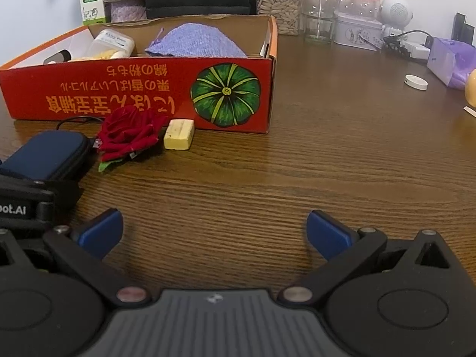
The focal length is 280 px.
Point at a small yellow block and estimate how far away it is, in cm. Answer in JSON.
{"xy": [179, 134], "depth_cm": 24.3}
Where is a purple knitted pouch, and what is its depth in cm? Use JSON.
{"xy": [196, 43], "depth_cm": 32.3}
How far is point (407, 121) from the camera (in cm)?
27.6
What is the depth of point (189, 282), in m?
0.143
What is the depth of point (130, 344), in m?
0.040
